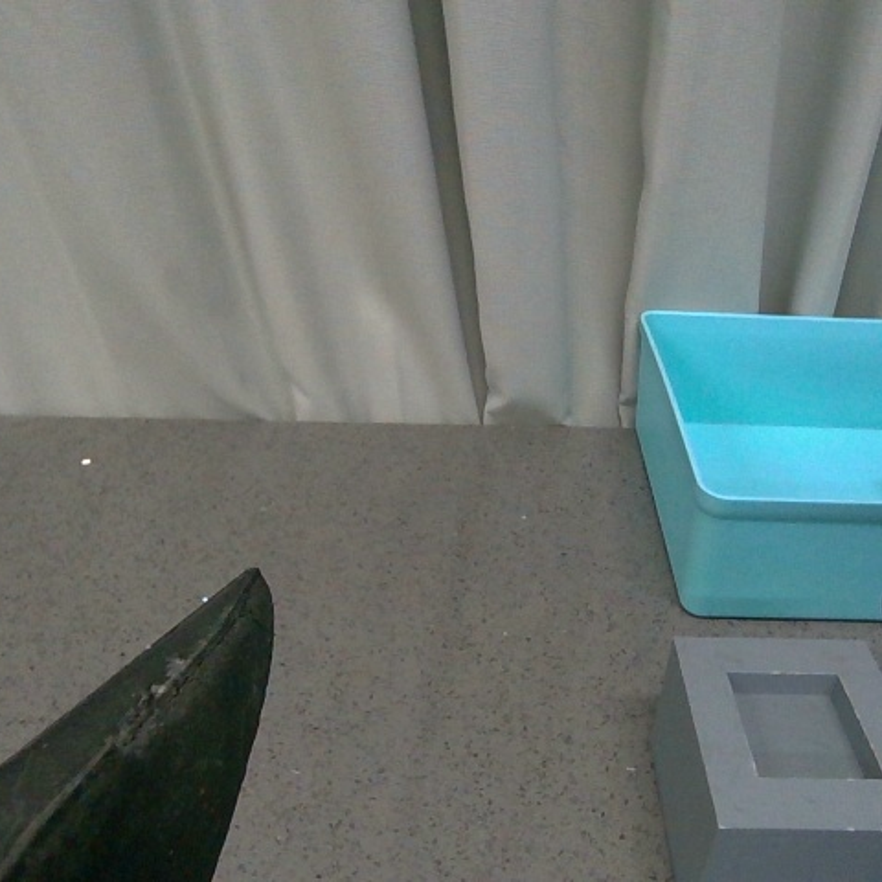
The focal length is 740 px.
What side-to-side motion aligns the claw with the square-recess cube seen at (789, 761)? 11.1 centimetres right
How far should the end effector advance along its axis to be level with the square-recess cube seen at (789, 761)? approximately 12.0 centimetres
